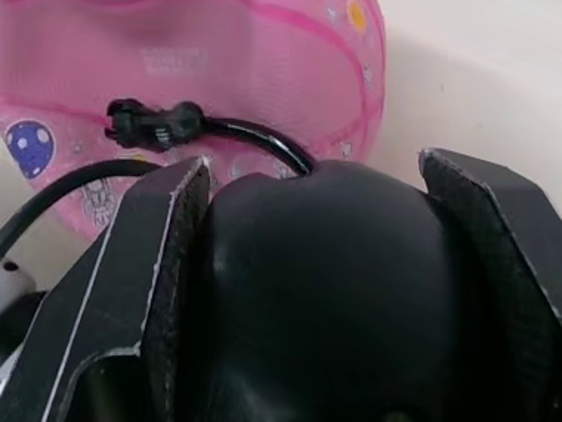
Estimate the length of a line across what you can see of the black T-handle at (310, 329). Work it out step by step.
Physical size ≈ 3.6 cm
Endpoints: (184, 329), (496, 329)
Size in pixels = 496 - 184 = 312 px
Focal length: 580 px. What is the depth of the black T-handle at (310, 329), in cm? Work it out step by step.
Depth = focal length × physical size / size in pixels = 580 × 3.6 / 312 = 6.7 cm
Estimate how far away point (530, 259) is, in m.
0.06
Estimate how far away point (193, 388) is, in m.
0.06
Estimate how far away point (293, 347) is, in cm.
6.2
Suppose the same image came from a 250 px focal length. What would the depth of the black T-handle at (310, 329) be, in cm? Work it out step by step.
Depth = focal length × physical size / size in pixels = 250 × 3.6 / 312 = 2.9 cm
